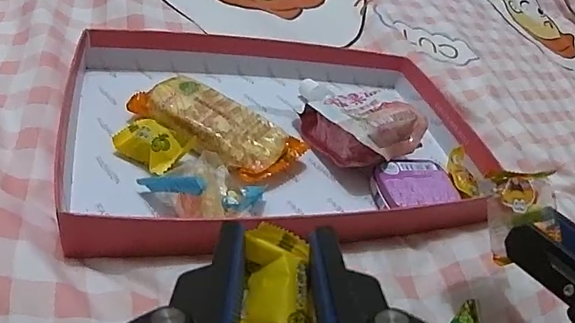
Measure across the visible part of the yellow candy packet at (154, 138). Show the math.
True span ≈ 2.6 cm
Endpoints: (140, 163), (162, 125)
Span in the image = √((162 − 140)² + (163 − 125)²) = 44 px
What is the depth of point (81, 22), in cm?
35.0
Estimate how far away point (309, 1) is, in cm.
48.5
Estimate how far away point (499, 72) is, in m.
0.48
